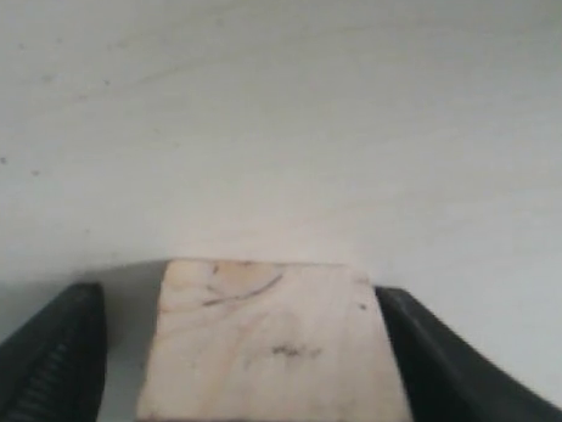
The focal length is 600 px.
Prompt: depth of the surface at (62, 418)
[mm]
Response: Approximately 94 mm.

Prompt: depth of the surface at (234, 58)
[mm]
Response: The depth is 99 mm.

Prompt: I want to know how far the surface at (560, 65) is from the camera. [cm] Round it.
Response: Close to 10 cm.

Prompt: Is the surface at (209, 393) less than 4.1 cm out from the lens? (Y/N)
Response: N

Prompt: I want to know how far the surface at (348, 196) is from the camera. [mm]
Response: I'd say 113 mm.

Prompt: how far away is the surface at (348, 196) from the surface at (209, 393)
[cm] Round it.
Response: roughly 5 cm

